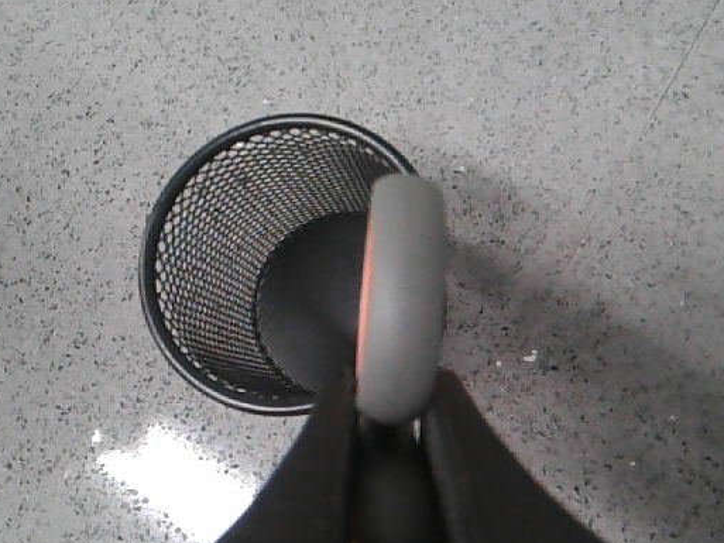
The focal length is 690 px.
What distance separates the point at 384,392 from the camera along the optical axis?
0.10m

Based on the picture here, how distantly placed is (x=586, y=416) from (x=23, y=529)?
9.11 inches

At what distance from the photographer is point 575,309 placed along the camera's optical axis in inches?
10.96

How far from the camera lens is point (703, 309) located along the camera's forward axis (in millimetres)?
270

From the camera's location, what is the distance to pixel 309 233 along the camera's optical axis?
293 mm

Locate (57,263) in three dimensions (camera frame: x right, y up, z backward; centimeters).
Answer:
(-13.7, 0.4, -32.0)

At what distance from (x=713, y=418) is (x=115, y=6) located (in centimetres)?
32.9

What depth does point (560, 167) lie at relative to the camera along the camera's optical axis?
0.960 feet

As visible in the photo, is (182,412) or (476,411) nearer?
(476,411)

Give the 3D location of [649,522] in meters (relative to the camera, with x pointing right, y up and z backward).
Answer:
(0.106, -0.093, -0.257)

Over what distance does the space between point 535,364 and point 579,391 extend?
1.9 centimetres

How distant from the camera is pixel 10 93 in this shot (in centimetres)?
34.5

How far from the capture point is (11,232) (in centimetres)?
32.7

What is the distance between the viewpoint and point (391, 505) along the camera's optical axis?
9.0 cm

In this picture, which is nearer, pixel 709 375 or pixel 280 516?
pixel 280 516

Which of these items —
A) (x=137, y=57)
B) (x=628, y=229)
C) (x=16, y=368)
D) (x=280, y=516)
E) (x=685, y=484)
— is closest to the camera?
(x=280, y=516)

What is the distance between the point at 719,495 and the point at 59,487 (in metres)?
0.26

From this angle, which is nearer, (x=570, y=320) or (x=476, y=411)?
(x=476, y=411)

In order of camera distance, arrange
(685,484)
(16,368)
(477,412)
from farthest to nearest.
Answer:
(16,368) → (685,484) → (477,412)

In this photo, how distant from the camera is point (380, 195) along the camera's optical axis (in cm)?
9.8

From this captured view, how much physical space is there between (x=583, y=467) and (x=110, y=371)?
19.8cm

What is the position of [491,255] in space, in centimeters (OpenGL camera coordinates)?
(5.5, 0.7, -28.9)

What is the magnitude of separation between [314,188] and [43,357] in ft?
0.48
